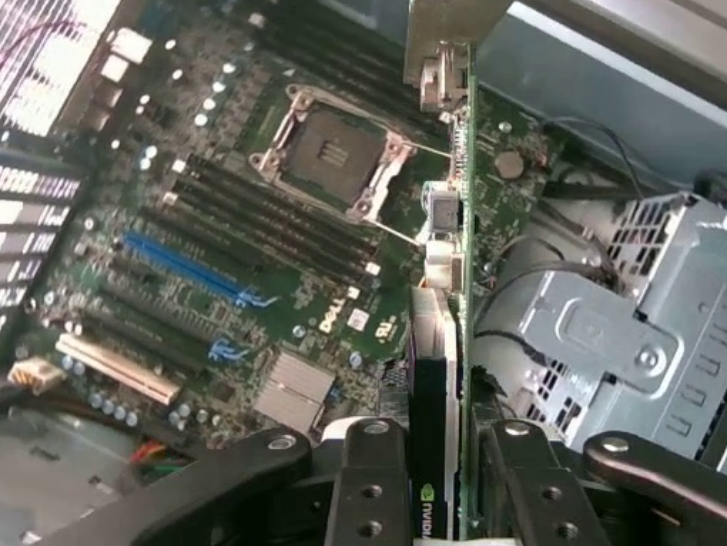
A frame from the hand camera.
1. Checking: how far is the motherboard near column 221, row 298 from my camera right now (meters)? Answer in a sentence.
The range from the camera to the motherboard near column 221, row 298 is 0.392 m.
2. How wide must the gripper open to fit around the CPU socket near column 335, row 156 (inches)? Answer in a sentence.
From the image, the width of the CPU socket near column 335, row 156 is estimated at 3.4 in.
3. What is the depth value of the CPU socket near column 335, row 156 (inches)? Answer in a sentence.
The z-distance from the camera to the CPU socket near column 335, row 156 is 15.6 in.
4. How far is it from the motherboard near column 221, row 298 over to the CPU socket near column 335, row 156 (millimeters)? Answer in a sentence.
The distance from the motherboard near column 221, row 298 to the CPU socket near column 335, row 156 is 128 mm.
